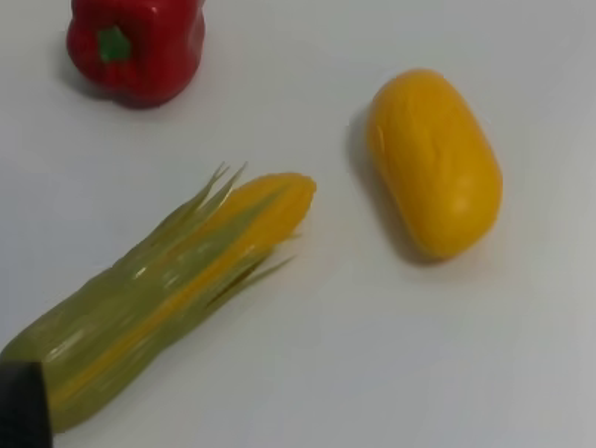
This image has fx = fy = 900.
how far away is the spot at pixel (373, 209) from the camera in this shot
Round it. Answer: 49 cm
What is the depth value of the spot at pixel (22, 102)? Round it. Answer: 55 cm
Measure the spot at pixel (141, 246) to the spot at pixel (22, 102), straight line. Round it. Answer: 16 cm
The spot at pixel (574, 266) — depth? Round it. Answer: 46 cm
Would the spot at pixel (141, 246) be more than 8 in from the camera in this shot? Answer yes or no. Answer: yes
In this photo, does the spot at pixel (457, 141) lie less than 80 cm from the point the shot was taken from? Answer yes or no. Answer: yes
